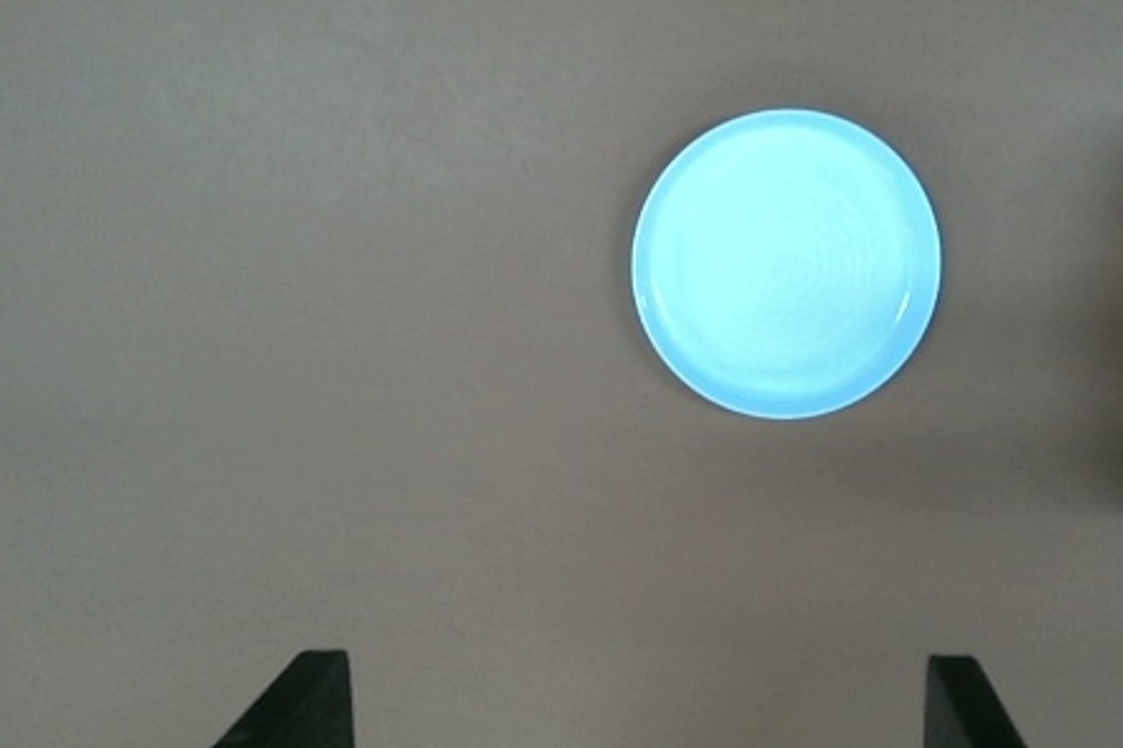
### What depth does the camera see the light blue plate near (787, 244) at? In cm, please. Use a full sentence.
Seen from the camera, the light blue plate near (787, 244) lies at a depth of 59.6 cm.

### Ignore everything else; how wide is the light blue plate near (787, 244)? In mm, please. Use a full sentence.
The breadth of the light blue plate near (787, 244) is about 183 mm.

